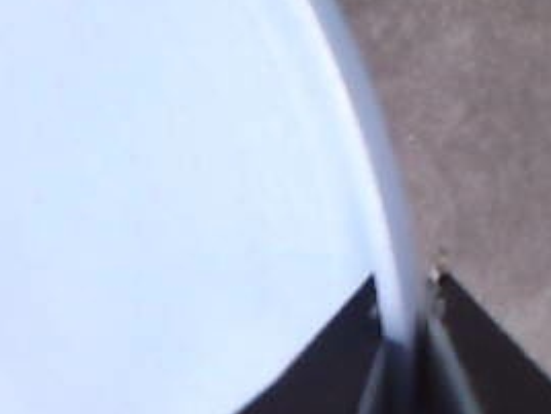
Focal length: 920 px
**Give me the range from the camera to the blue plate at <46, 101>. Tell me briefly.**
The blue plate at <46, 101> is at a depth of 18.0 cm.

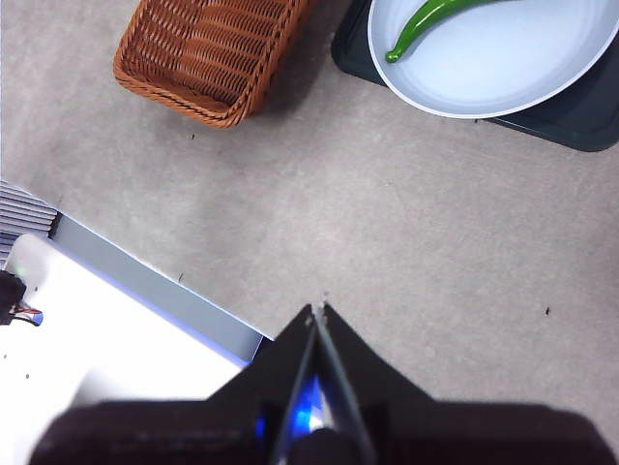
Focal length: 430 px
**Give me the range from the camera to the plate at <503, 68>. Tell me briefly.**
The plate at <503, 68> is at a depth of 37.2 cm.

